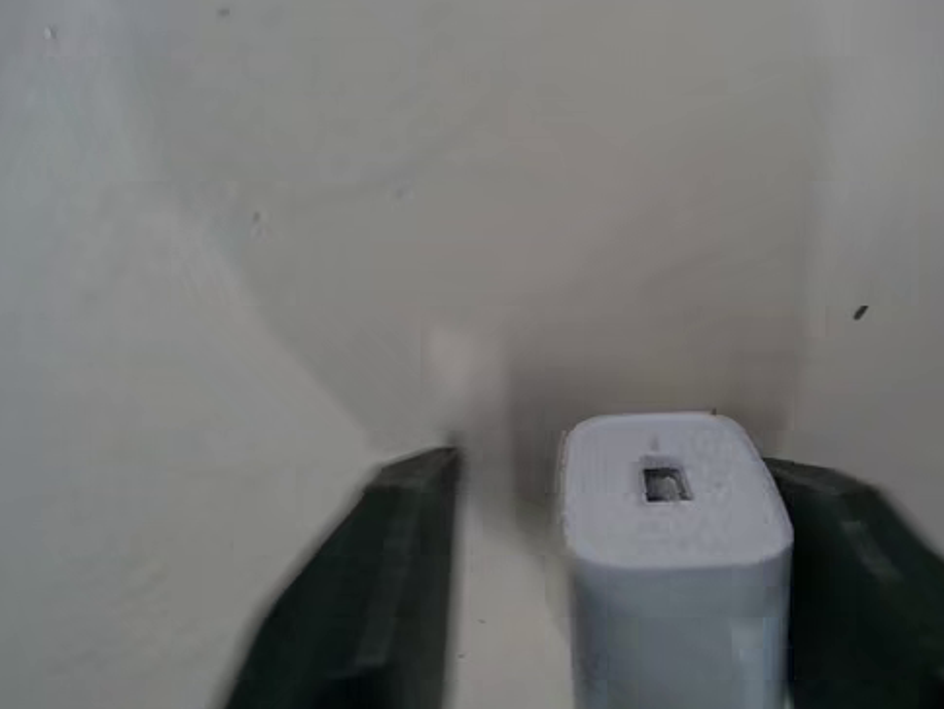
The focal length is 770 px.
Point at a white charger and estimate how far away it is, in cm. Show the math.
Location: (672, 577)
Endpoints: (571, 633), (787, 622)
Apparent span = √((787 − 571)² + (633 − 622)²) = 216 px
Physical span ≈ 2.3 cm
Distance from the camera = focal length × physical span / apparent span = 770 × 2.3 / 216 = 8.2 cm
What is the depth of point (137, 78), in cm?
9.3
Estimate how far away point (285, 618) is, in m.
0.065
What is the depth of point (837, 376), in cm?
10.4
